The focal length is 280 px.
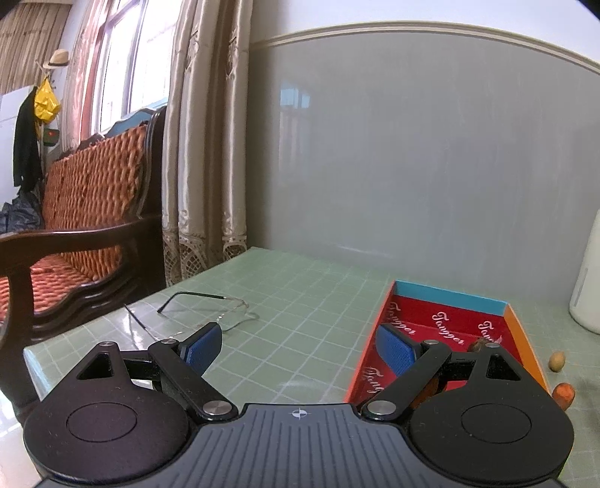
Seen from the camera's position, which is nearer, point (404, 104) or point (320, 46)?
point (404, 104)

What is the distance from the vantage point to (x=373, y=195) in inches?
22.27

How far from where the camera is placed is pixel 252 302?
0.41m

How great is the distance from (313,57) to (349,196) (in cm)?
35.4

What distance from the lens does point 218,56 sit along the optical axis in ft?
1.78

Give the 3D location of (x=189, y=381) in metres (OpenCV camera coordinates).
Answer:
(-0.032, 0.035, 0.070)

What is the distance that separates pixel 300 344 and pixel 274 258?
1.028ft

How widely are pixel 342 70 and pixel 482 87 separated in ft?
1.01

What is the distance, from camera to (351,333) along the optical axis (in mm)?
342

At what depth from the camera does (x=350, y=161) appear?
570 mm

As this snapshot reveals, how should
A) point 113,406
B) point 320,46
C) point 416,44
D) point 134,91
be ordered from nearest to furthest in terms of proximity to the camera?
point 113,406, point 416,44, point 320,46, point 134,91

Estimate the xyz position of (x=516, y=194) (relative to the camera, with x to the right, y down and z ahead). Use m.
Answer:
(0.425, -0.128, 0.418)

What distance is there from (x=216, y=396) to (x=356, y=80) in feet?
2.08

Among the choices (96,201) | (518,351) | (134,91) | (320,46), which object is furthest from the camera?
(134,91)

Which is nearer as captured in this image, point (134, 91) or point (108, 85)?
point (134, 91)

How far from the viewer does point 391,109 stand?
49.7cm

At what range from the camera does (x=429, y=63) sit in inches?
16.86

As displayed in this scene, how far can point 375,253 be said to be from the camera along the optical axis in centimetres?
59.3

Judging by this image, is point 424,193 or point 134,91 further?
point 134,91

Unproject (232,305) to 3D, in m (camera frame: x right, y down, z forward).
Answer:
(-0.098, 0.066, 0.397)

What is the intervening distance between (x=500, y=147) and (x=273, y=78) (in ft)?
1.80

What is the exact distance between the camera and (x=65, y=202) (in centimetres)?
101.3

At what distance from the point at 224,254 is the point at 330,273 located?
11.71 inches
